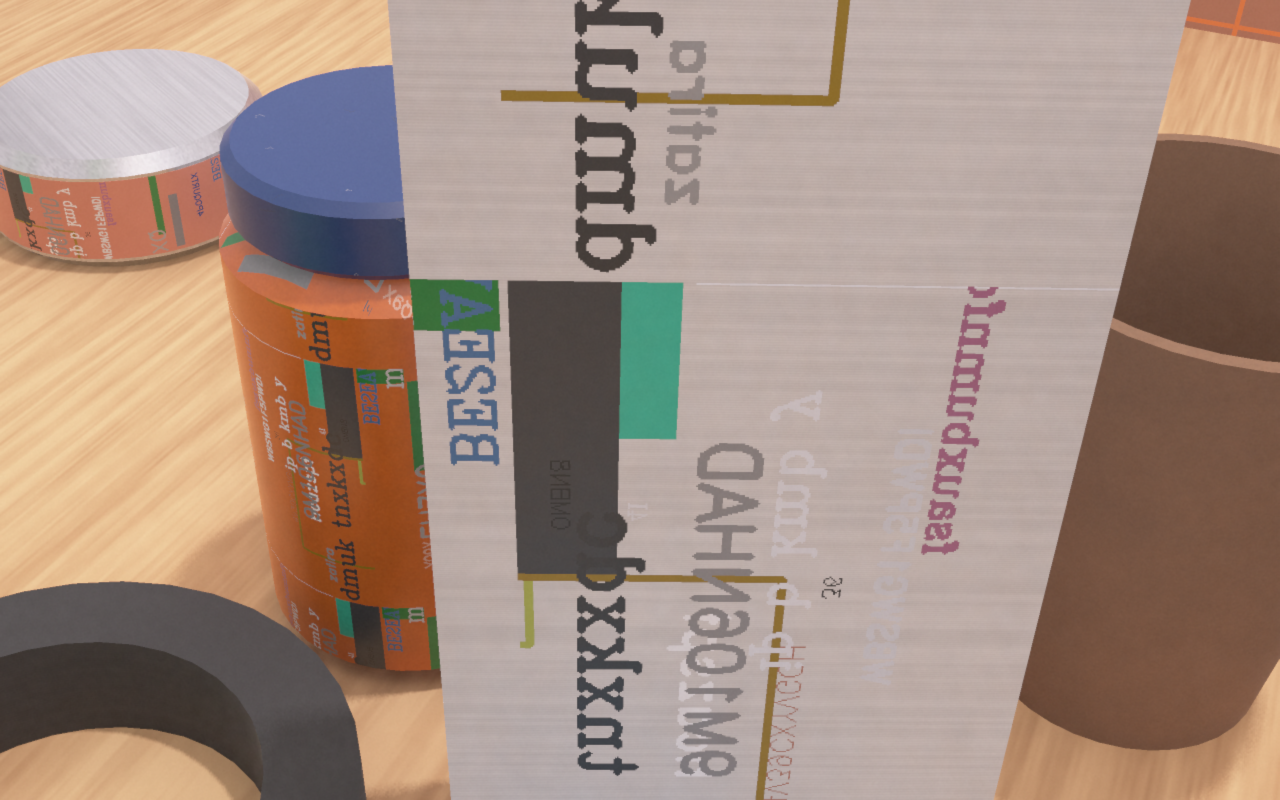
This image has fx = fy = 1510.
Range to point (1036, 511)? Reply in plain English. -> About 16.6 cm from the camera.
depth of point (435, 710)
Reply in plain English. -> I'd estimate 30.8 cm.
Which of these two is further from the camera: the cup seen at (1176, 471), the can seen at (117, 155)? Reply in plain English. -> the can
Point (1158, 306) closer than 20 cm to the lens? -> No.
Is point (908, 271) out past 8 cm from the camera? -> Yes.
